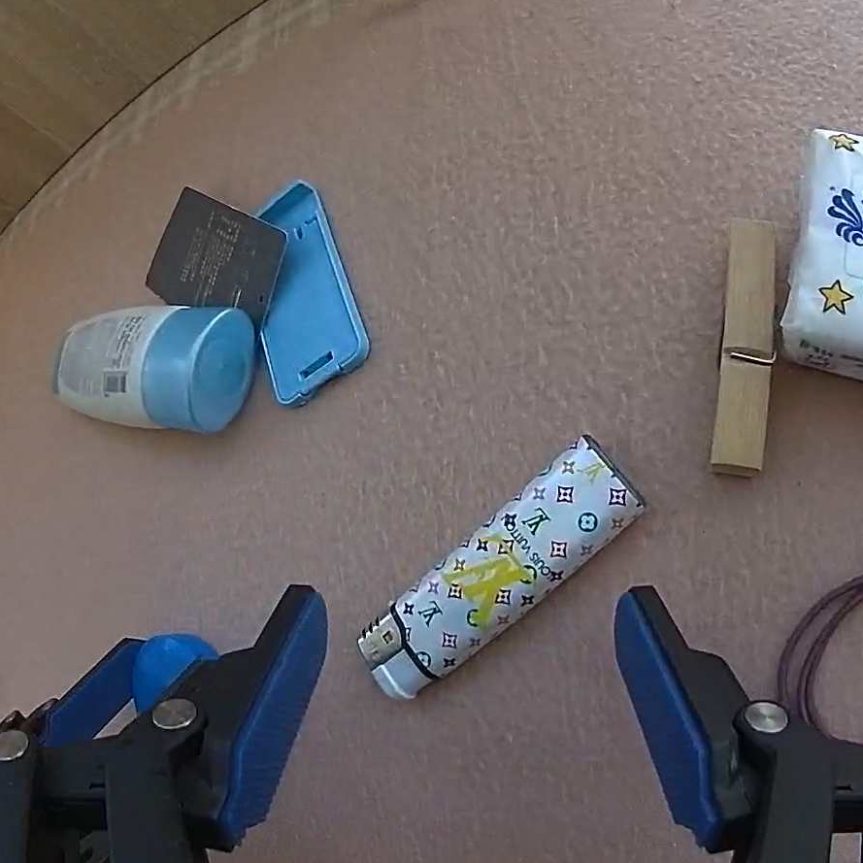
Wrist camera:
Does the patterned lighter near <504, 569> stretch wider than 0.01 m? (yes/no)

yes

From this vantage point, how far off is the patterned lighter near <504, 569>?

roughly 134 mm

